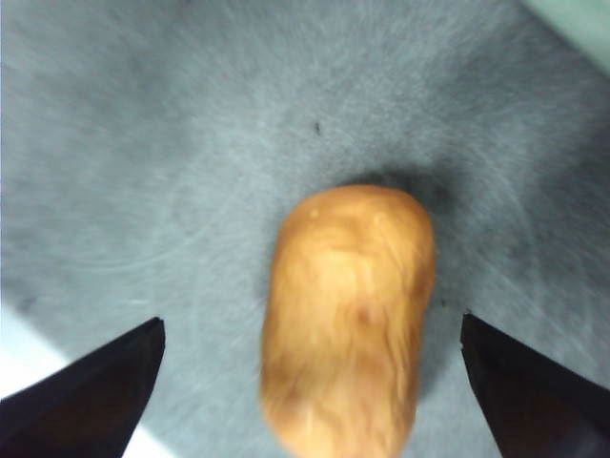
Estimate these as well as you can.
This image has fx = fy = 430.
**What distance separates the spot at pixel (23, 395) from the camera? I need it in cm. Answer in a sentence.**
That's 8.1 centimeters.

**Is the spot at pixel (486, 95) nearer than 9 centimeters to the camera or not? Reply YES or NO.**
NO

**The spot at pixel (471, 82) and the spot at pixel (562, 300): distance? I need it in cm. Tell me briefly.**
Close to 8.0 centimeters.

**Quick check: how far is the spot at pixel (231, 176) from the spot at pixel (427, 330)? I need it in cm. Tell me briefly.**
Around 9.2 centimeters.

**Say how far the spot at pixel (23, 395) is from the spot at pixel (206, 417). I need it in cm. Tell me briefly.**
~10.5 centimeters

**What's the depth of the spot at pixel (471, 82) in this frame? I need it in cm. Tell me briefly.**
Close to 14.3 centimeters.

